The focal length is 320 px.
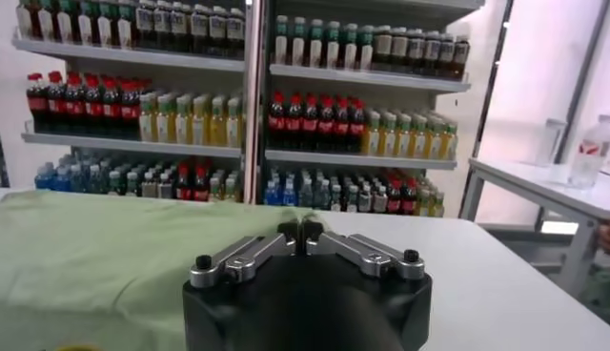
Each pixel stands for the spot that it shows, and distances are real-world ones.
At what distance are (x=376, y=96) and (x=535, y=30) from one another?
46.35 inches

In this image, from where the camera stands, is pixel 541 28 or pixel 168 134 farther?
pixel 541 28

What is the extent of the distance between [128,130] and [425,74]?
4.375 feet

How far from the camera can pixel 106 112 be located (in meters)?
1.300

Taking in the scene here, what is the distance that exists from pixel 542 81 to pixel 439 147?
3.933 feet

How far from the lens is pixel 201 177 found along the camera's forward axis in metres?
1.400

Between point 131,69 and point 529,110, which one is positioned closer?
point 131,69

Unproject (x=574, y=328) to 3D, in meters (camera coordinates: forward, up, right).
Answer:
(0.342, -0.162, 0.290)

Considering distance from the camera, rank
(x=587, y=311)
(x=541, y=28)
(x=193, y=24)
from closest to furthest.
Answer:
(x=587, y=311) < (x=193, y=24) < (x=541, y=28)

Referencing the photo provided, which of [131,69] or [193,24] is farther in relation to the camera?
[131,69]

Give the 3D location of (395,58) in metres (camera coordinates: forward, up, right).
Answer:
(1.379, 0.528, 0.379)

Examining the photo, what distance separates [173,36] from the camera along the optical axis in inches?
50.73

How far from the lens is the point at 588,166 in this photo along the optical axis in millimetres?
926

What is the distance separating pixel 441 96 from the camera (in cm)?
166.0

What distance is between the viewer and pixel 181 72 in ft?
5.156

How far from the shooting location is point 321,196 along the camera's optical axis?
1437 mm

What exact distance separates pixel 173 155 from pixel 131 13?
639mm

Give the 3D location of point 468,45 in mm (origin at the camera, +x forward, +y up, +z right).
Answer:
(1369, 584, 698)

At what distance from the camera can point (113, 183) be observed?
4.497 ft

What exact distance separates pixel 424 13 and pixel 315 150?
84.1 cm

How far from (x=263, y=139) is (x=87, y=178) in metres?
0.788

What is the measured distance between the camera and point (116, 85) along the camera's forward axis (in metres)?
1.348

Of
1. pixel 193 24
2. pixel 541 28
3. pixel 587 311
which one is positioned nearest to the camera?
pixel 587 311
